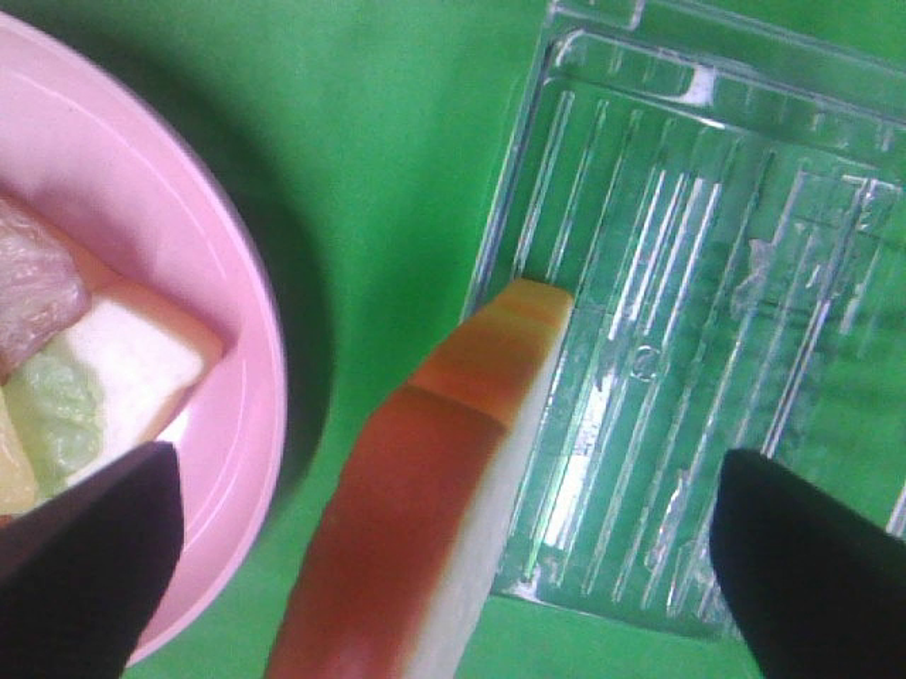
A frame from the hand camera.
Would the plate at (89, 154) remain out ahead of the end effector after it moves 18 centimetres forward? no
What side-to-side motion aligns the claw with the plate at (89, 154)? It's 10.1 centimetres left.
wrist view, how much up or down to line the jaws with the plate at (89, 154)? Should be 4.2 centimetres up.
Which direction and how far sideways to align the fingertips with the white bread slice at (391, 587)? Looks like 0.9 centimetres left.
